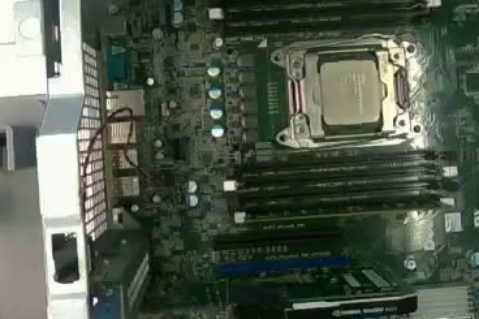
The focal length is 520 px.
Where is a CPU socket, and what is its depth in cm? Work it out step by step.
Location: (349, 85)
Edge pixels: (289, 95), (407, 88)
Apparent size = sqrt((407 - 289)^2 + (95 - 88)^2) = 118 px
True size: about 8.2 cm
Distance from the camera = focal length * true size / apparent size = 520 * 8.2 / 118 = 36.1 cm
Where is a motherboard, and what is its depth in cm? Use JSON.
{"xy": [328, 152], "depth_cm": 35.7}
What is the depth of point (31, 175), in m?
0.364
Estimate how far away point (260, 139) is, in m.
0.357
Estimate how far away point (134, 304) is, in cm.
27.4
